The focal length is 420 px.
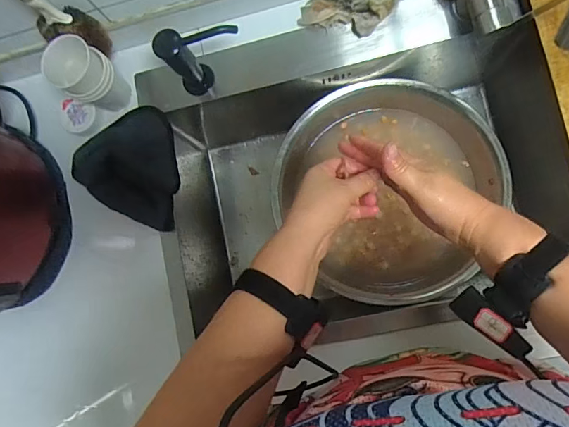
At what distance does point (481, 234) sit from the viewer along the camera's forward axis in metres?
0.372

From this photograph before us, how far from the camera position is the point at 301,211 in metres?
0.391

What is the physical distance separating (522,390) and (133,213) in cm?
49.7

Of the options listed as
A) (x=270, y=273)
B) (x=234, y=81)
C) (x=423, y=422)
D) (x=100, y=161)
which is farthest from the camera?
(x=234, y=81)

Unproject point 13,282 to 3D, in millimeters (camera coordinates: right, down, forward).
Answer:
(-351, 90, 545)

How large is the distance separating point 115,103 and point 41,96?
4.93 inches

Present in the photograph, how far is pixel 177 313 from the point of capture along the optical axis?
1.911 feet

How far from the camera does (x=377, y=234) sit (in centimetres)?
68.3

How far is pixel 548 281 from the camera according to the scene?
0.333m

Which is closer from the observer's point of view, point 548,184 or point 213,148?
point 548,184

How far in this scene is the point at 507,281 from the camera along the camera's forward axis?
354 mm

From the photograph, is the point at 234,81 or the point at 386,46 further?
the point at 386,46

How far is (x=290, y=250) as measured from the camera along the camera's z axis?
14.68 inches

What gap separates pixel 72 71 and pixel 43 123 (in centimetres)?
13.5

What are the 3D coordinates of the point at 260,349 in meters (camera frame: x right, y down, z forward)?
(-0.019, 0.107, 0.332)

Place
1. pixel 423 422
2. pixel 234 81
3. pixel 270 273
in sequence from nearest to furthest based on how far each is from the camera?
pixel 423 422
pixel 270 273
pixel 234 81

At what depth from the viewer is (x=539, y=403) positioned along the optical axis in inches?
7.63

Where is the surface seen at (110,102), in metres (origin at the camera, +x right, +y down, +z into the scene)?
(-0.250, -0.160, 0.606)

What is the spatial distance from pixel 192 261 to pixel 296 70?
0.411m

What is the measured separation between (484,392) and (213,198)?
24.02 inches

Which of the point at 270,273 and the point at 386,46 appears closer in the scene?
the point at 270,273

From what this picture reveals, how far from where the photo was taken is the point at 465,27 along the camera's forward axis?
560 millimetres

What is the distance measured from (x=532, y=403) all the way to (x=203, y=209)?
1.943 ft
